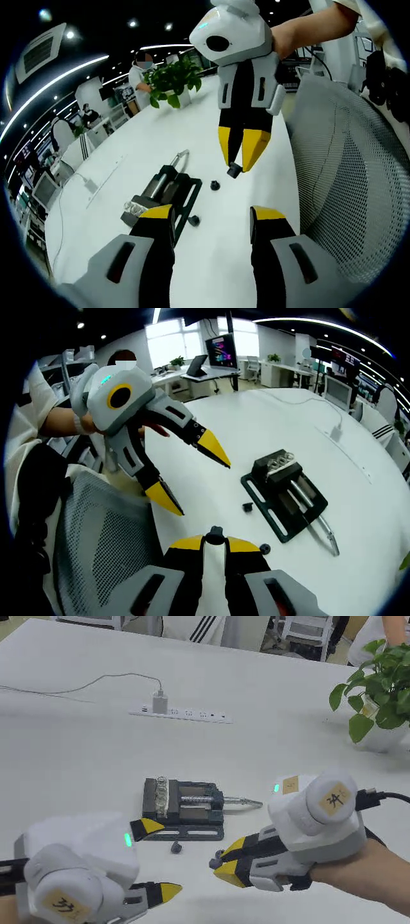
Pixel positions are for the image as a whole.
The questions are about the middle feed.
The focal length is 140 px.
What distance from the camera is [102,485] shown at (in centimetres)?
17.2

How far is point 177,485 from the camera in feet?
0.902

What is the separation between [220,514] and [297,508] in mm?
134

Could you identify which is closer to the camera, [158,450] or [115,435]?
[115,435]

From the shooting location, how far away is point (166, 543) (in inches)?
7.80

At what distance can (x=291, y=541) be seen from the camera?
176mm

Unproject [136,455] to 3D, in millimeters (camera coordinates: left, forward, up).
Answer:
(81, 130, 17)

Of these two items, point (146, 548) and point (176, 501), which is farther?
point (146, 548)

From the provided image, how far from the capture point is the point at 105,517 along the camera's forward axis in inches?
6.29

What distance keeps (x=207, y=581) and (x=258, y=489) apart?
184 mm

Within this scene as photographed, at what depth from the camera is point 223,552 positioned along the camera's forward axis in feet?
0.597

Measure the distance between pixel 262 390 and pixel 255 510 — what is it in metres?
0.733

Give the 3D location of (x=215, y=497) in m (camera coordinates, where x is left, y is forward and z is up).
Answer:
(-0.006, 0.250, -0.048)

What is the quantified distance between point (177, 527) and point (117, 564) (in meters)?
0.125

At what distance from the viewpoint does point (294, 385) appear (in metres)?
2.914

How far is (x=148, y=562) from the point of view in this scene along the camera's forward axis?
17.5 centimetres
